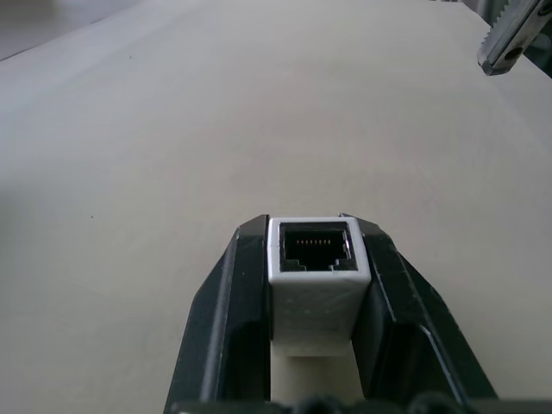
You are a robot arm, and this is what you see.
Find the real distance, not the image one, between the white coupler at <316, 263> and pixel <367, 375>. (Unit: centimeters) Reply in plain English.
The distance from the white coupler at <316, 263> to pixel <367, 375> is 2.5 cm.
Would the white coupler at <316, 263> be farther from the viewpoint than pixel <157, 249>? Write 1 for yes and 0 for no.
0
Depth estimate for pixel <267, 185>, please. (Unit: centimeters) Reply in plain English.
The distance between the lens and pixel <267, 185> is 14.4 cm.
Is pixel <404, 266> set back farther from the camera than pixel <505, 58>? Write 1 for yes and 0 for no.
0
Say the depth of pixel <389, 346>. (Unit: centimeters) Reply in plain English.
Measured from the camera, pixel <389, 346> is 6.0 cm away.
